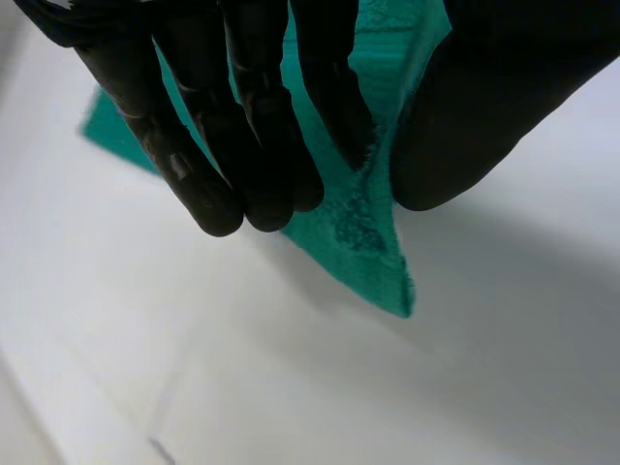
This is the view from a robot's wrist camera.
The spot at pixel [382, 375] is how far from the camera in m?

0.260 m

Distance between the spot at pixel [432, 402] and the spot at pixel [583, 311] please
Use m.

0.104 m

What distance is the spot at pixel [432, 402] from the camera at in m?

0.242 m

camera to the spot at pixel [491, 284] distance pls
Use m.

0.237 m

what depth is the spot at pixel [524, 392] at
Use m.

0.222 m

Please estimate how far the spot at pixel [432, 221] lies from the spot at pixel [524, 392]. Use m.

0.117 m

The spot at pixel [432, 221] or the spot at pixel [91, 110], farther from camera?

The spot at pixel [91, 110]

